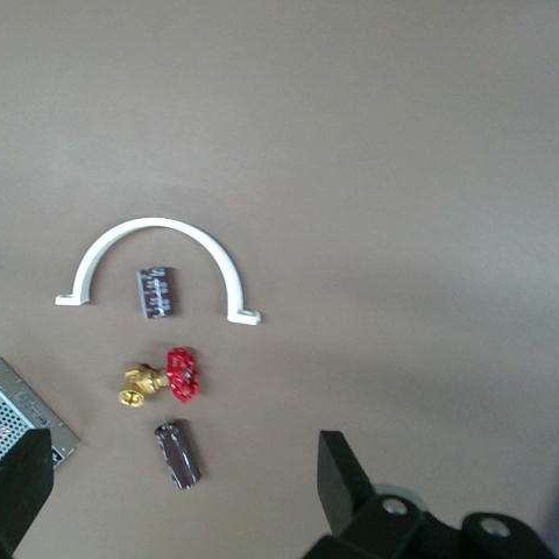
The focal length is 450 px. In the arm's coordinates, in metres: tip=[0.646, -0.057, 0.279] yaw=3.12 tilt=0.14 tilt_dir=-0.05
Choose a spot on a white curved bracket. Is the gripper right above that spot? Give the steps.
White curved bracket: pixel (239, 315)
Where the gripper would land: (244, 323)
Gap right in the image ≈ -0.002 m
Gap up in the image ≈ 0.012 m
Image right, in the arm's axes = (cos(yaw), sin(yaw)) = (cos(3.12), sin(3.12)) = (-1.000, 0.022)
Image up, in the arm's axes = (-sin(yaw), cos(yaw)) = (-0.022, -1.000)
Move = gap right * image right + gap up * image up = -0.002 * (-1.000, 0.022) + 0.012 * (-0.022, -1.000) = (0.002, -0.012) m
New position = tip + move = (0.646, -0.057) + (0.002, -0.012) = (0.648, -0.069) m
Length of the move = sqrt(0.002^2 + (-0.012)^2) = 0.012 m
Lined up (within 0.02 m)? 0.012 < 0.02, so yes
